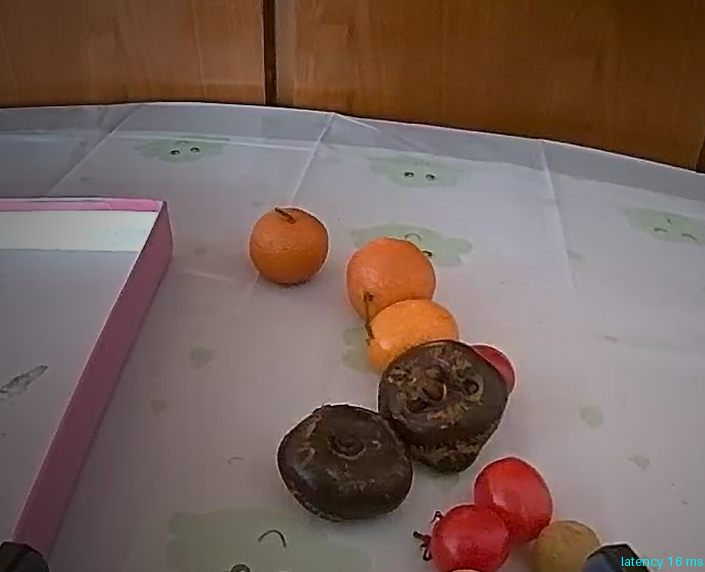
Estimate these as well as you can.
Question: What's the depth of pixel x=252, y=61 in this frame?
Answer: 55.3 cm

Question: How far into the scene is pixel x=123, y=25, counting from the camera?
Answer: 54.1 cm

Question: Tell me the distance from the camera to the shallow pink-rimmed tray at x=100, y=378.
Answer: 25.4 cm

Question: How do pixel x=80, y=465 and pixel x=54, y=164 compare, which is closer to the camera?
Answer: pixel x=80, y=465

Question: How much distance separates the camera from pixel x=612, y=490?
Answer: 24.7 cm

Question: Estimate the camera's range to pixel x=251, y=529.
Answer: 22.1 cm

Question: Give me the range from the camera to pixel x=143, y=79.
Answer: 57.1 cm

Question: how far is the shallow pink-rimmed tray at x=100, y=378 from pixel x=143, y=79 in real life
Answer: 40.0 cm

